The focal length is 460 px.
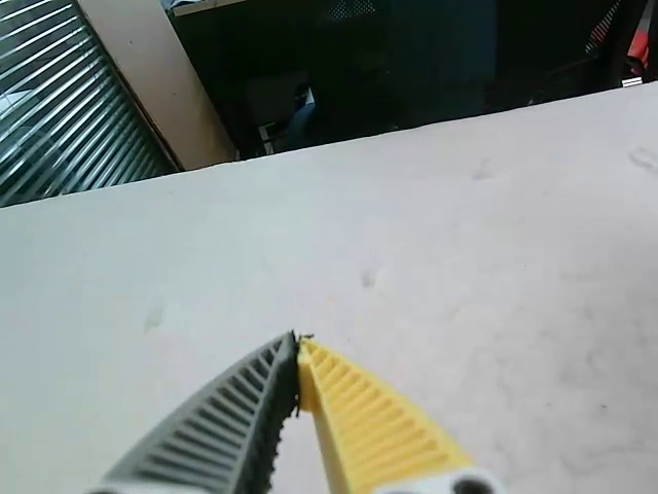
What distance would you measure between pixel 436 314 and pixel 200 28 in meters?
1.612

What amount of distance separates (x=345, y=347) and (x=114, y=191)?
1.074ft

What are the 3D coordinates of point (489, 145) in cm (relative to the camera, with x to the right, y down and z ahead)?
(13.3, -8.6, 38.7)

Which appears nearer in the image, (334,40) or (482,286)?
(482,286)

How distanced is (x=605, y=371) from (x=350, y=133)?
19.71 inches

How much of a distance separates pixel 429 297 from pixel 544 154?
170 mm

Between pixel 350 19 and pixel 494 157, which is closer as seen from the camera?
pixel 494 157

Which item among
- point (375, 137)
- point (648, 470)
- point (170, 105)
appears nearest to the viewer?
point (648, 470)

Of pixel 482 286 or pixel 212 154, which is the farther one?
pixel 212 154

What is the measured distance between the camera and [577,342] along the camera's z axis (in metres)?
0.234

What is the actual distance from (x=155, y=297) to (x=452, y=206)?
0.223m

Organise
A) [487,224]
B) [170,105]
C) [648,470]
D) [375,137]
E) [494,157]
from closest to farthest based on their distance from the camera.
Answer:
1. [648,470]
2. [487,224]
3. [494,157]
4. [375,137]
5. [170,105]

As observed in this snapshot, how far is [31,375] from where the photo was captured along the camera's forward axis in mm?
298

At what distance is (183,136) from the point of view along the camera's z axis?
136.2cm

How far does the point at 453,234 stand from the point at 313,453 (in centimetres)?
16.9

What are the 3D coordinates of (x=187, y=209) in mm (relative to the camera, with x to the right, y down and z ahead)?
(-126, -35, 414)

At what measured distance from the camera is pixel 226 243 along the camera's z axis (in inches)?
14.27

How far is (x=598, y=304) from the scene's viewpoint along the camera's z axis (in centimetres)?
24.8

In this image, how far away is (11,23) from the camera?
818mm

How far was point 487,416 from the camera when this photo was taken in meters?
0.215

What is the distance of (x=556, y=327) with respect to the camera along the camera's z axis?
24.2 cm

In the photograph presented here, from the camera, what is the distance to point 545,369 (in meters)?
0.226

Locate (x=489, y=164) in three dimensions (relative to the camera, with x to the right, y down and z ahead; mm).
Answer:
(126, -67, 366)
